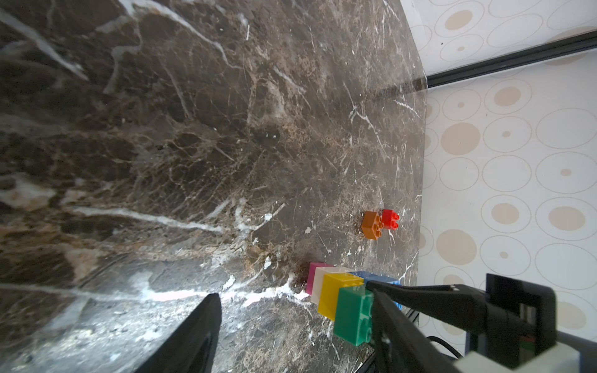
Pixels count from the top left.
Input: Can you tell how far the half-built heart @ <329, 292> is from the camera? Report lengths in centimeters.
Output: approx. 18.0 centimeters
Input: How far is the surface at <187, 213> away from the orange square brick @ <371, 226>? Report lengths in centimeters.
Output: approx. 27.6 centimeters
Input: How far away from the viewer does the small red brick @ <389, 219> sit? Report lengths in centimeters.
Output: approx. 40.2 centimeters
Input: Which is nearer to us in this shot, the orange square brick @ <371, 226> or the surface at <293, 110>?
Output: the surface at <293, 110>
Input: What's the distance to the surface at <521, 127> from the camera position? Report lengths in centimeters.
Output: approx. 60.7 centimeters
